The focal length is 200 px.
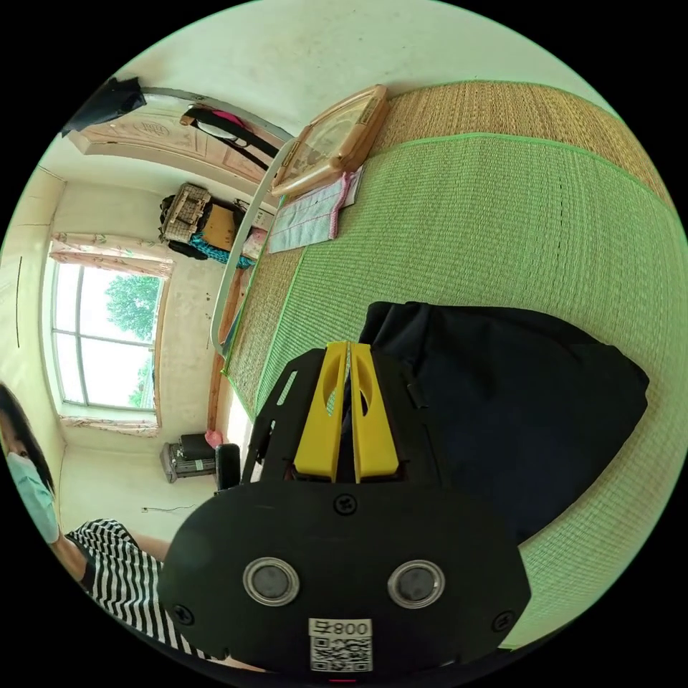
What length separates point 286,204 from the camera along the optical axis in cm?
54.8

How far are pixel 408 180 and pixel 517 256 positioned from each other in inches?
9.19

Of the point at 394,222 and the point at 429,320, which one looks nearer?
the point at 429,320

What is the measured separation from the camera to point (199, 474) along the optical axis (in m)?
2.60

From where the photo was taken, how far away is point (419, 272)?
259mm

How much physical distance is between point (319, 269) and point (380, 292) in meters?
0.18

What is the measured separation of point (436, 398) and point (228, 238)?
2.29m

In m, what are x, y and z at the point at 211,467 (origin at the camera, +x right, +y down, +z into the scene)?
(-2.442, 2.080, 2.750)

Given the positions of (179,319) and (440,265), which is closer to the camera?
(440,265)

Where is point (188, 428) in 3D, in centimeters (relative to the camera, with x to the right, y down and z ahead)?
(-275.8, 132.5, 266.1)

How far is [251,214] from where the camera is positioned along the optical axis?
0.60m

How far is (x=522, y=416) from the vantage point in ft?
0.52

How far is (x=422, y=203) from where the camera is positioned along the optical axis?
257 millimetres

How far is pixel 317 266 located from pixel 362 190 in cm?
19.6

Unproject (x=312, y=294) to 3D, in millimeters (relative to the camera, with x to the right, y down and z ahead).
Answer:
(-76, -121, 416)

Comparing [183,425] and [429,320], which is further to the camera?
[183,425]

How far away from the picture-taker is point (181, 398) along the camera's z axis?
2.45m

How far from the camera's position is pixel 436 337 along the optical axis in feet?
0.73

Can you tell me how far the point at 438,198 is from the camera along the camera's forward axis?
23.7 centimetres

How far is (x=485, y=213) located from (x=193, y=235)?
224.4 centimetres

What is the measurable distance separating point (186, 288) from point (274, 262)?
238.2 centimetres

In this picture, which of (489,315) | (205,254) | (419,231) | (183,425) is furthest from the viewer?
(183,425)

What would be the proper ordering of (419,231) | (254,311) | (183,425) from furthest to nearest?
(183,425) → (254,311) → (419,231)
